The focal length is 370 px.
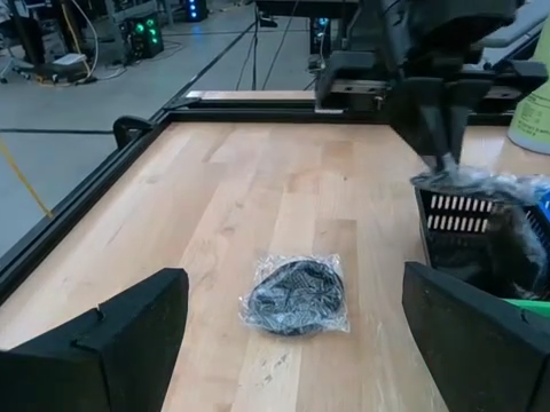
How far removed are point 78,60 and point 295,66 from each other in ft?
7.727

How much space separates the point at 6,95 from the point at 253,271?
4425 mm

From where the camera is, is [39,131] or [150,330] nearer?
[150,330]

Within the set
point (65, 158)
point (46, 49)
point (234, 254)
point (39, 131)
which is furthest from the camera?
point (46, 49)

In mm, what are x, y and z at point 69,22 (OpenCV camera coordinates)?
(-2191, -1959, 3846)

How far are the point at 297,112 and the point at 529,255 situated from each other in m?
0.450

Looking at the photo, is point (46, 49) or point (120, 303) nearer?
point (120, 303)

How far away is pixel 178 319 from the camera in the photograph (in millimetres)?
93

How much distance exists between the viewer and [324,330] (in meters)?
0.316

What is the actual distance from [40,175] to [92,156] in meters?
0.339

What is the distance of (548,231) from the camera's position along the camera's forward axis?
32.3 centimetres

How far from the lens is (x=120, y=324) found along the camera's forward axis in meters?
0.066

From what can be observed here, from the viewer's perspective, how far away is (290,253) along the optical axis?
15.62 inches

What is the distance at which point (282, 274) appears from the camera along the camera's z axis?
0.358 meters

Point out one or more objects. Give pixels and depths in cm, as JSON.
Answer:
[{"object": "table", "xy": [233, 196], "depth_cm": 49.2}]

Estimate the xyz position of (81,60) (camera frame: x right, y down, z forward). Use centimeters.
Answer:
(-210.9, -159.5, 395.3)

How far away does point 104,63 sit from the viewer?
172.09 inches

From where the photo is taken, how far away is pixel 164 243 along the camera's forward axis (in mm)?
419
